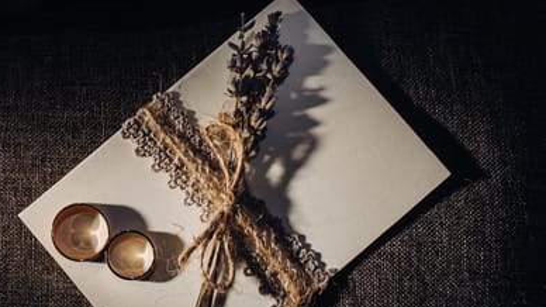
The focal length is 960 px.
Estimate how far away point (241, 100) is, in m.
0.357
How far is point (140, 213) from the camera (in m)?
0.365
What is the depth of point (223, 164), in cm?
35.4
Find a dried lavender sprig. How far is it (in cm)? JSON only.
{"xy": [256, 78], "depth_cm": 35.8}
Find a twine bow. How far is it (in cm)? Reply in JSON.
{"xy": [221, 206], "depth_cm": 35.5}
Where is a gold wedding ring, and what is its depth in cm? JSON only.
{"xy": [80, 233], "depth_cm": 36.5}
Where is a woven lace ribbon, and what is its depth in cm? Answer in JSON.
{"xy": [244, 209], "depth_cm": 35.8}
